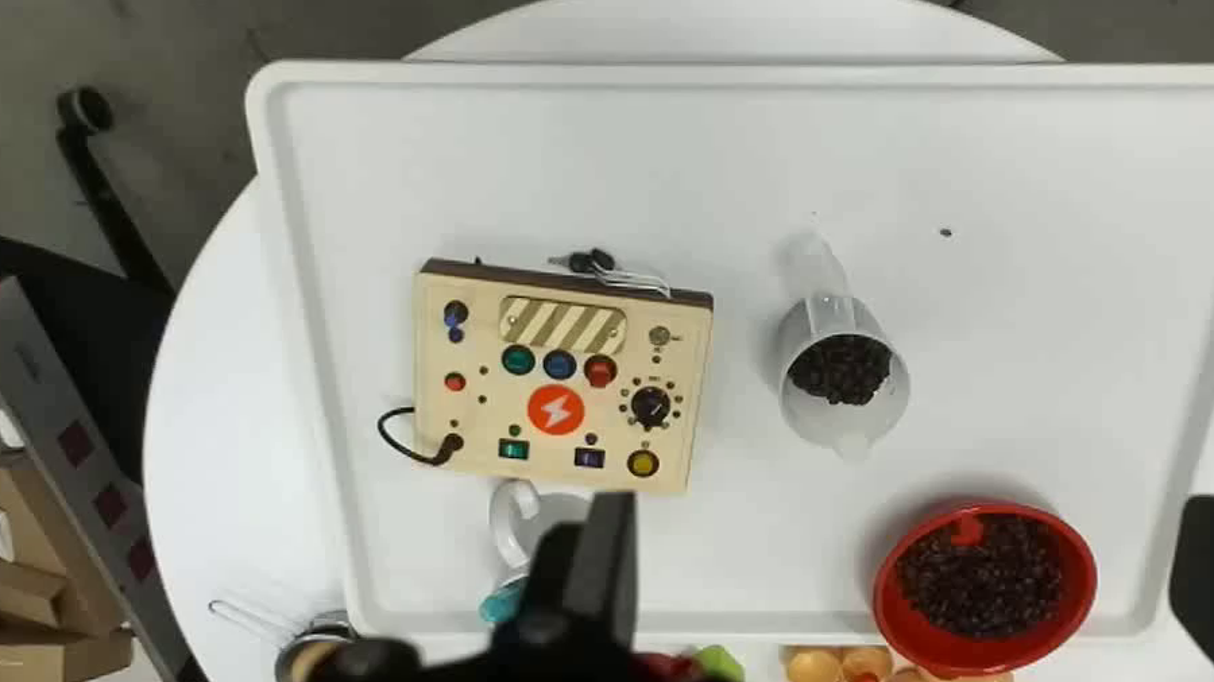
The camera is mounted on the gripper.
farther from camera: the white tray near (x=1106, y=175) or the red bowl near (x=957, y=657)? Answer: the red bowl
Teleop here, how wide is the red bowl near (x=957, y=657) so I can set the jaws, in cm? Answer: 16.9 centimetres
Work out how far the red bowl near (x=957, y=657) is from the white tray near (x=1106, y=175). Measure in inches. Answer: 15.3 inches
